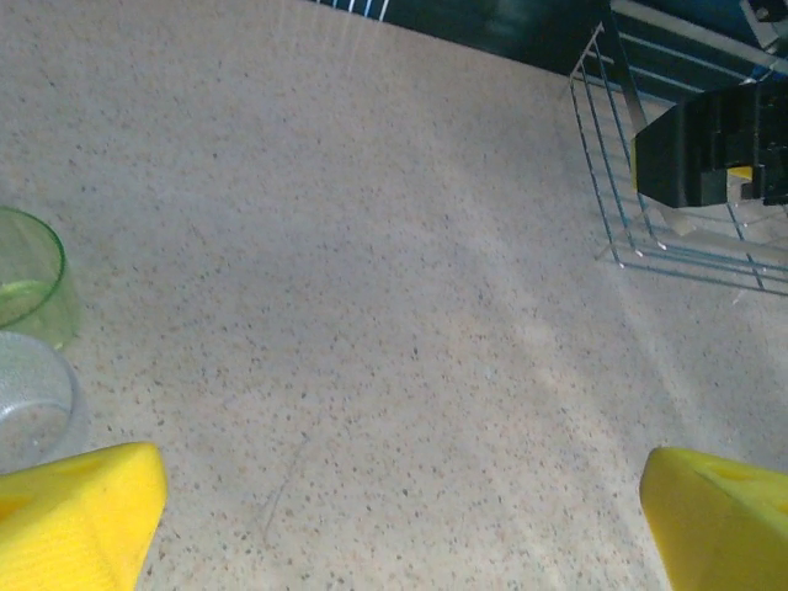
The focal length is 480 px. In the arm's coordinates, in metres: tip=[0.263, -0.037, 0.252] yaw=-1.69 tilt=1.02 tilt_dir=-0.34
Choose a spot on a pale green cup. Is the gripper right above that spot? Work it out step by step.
Pale green cup: at (27, 289)
Where the gripper would land: (267, 530)
Error right in the picture: about -0.172 m
Error up in the picture: about 0.134 m
Picture right, in the arm's axes = (cos(yaw), sin(yaw)) = (cos(-1.69), sin(-1.69)) = (-0.119, -0.993)
Picture up, in the arm's axes = (-sin(yaw), cos(yaw)) = (0.993, -0.119)
Move = error right * picture right + error up * picture up = -0.172 * (-0.119, -0.993) + 0.134 * (0.993, -0.119) = (0.154, 0.155) m
Target = tip + move = (0.263, -0.037) + (0.154, 0.155) = (0.417, 0.118) m
Length of the move = sqrt(0.154^2 + 0.155^2) = 0.218 m
Lined up (within 0.02 m)? 0.218 >= 0.02, so no
